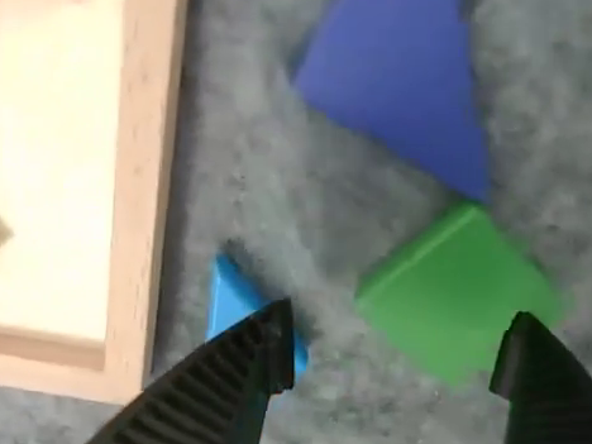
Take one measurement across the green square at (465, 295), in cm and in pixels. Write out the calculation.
Actual span ≈ 3.6 cm
Edges: (399, 347), (520, 253)
Apparent span = √((520 - 399)² + (347 - 253)²) = 153 px
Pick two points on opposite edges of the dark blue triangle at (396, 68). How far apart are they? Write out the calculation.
Actual span ≈ 3.4 cm
Edges: (295, 84), (470, 58)
Apparent span = √((470 - 295)² + (84 - 58)²) = 177 px
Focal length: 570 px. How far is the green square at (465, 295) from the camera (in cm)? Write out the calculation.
Distance from the camera = focal length × actual span / apparent span = 570 × 3.6 / 153 = 13.4 cm
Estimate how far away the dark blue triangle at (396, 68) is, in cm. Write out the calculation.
Distance from the camera = focal length × actual span / apparent span = 570 × 3.4 / 177 = 10.9 cm
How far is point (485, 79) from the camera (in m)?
0.118
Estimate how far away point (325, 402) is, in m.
0.150
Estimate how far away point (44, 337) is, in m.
0.140
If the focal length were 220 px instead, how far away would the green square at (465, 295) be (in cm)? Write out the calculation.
Distance from the camera = focal length × actual span / apparent span = 220 × 3.6 / 153 = 5.2 cm
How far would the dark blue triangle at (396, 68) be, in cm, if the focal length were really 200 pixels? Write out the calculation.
Distance from the camera = focal length × actual span / apparent span = 200 × 3.4 / 177 = 3.8 cm
